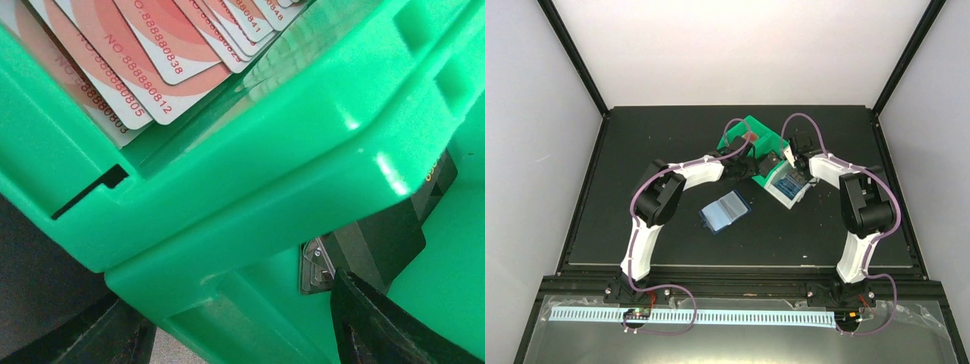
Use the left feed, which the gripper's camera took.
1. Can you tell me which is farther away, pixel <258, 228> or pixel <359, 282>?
Pixel <359, 282>
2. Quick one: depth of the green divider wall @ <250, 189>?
5.0 cm
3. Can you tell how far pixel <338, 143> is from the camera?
5.0 cm
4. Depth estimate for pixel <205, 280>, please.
6.4 cm
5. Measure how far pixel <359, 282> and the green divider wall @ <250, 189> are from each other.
4.9 cm
